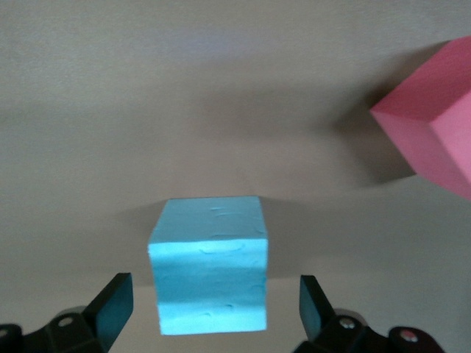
Prompt: At which pixel can you see any block, and how far away, in millimetres? Don't guess: give "None" if it isn't shown.
Response: (210, 265), 147 mm

